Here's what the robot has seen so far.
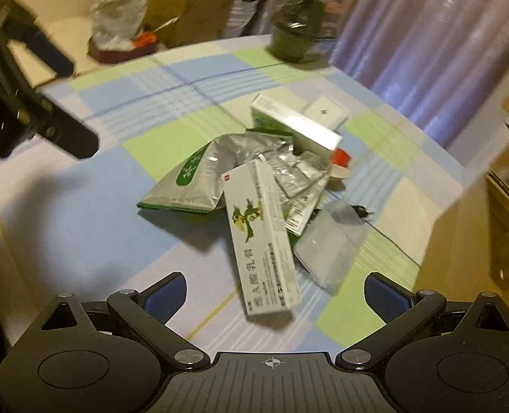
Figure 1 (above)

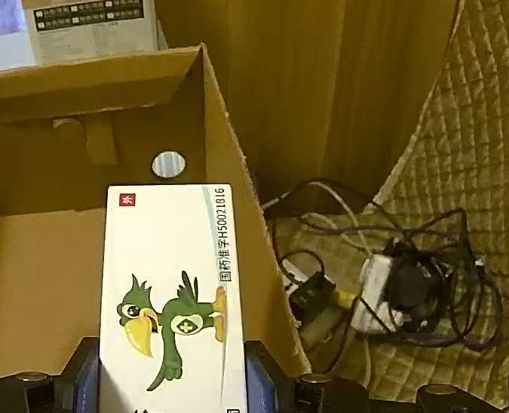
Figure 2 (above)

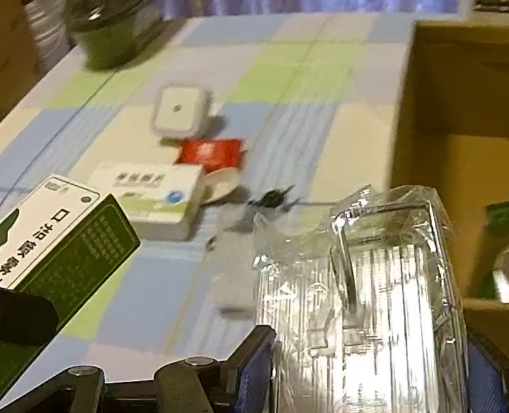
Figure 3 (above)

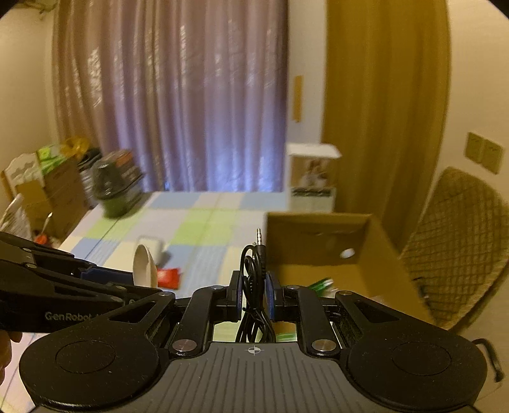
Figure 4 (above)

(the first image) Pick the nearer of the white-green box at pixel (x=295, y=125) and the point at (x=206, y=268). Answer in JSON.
{"answer": "point at (x=206, y=268)"}
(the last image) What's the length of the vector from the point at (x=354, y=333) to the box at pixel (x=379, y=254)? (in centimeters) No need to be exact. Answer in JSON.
{"answer_cm": 38}
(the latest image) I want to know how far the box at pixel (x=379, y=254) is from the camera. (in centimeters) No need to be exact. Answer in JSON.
{"answer_cm": 39}
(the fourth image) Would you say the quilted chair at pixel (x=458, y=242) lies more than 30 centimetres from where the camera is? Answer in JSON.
{"answer": true}
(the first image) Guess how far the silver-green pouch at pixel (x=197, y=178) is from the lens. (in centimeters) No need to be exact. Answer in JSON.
{"answer_cm": 26}
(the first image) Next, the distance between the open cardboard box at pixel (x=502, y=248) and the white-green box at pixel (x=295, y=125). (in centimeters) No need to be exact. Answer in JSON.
{"answer_cm": 39}
